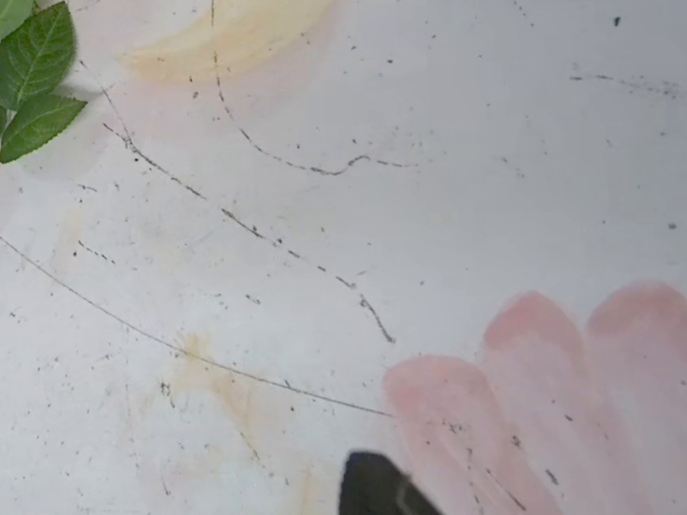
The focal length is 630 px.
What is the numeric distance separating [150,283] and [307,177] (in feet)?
0.264

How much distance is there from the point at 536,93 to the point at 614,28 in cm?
3.5

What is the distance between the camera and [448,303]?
266 millimetres

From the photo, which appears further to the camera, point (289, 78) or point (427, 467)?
point (289, 78)

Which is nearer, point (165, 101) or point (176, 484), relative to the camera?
point (176, 484)

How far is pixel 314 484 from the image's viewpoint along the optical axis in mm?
260

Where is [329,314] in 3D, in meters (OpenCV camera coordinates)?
(-0.008, 0.020, 0.267)

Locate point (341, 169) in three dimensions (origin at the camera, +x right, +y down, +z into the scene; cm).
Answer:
(-0.2, -3.4, 27.4)

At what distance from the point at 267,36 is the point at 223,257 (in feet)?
0.316

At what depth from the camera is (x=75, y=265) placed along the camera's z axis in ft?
0.907

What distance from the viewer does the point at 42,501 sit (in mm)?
265

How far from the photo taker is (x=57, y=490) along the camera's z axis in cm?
26.5

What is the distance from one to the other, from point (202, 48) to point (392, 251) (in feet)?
0.391

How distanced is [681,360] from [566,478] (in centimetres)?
5.1

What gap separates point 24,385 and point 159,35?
16.8 centimetres

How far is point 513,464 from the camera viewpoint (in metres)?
0.258

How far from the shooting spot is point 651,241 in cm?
26.5

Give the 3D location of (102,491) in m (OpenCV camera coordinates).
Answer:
(-0.099, 0.091, 0.264)

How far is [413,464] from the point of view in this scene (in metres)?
0.260

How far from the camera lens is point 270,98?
0.280m
